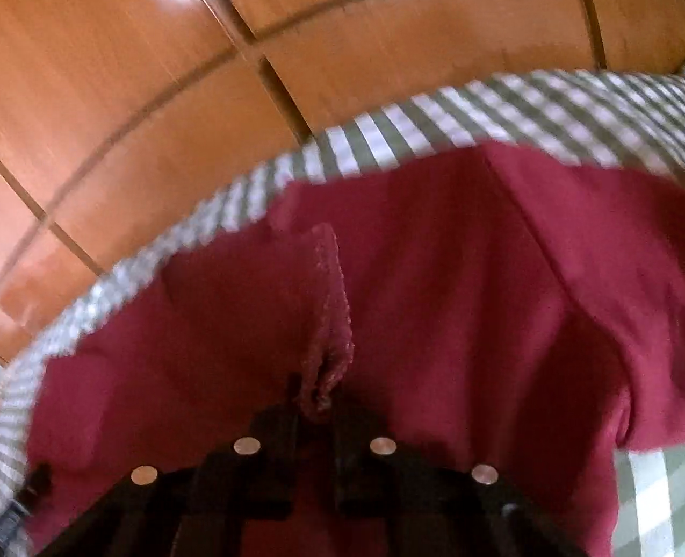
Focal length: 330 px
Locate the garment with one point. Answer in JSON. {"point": [444, 292]}
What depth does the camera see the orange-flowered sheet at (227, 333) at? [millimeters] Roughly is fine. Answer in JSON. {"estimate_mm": null}
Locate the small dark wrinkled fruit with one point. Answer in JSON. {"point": null}
